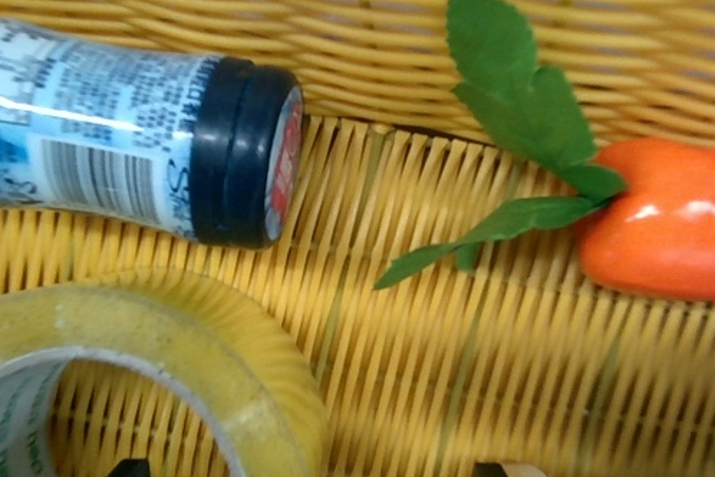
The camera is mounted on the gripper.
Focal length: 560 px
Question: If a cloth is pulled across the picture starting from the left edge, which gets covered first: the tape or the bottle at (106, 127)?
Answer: the bottle

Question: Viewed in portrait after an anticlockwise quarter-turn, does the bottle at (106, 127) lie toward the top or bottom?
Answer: bottom

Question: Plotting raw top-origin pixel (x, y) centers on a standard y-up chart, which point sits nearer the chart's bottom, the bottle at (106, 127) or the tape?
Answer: the bottle

